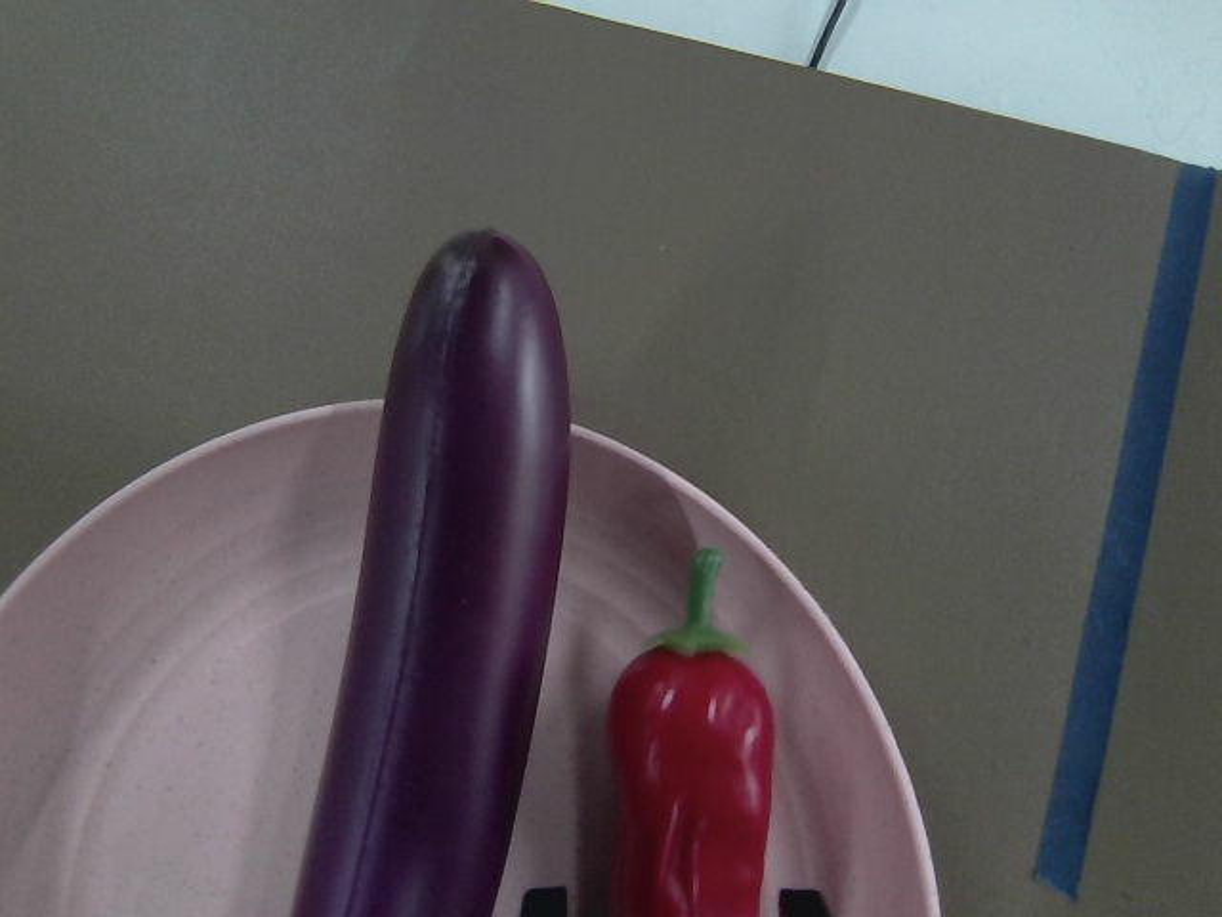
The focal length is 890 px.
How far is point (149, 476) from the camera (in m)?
0.206
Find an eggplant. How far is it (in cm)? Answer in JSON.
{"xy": [459, 575], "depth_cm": 18.3}
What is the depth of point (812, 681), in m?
0.200
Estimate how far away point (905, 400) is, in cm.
23.4
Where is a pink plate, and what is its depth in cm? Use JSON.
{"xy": [172, 648], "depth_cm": 21.9}
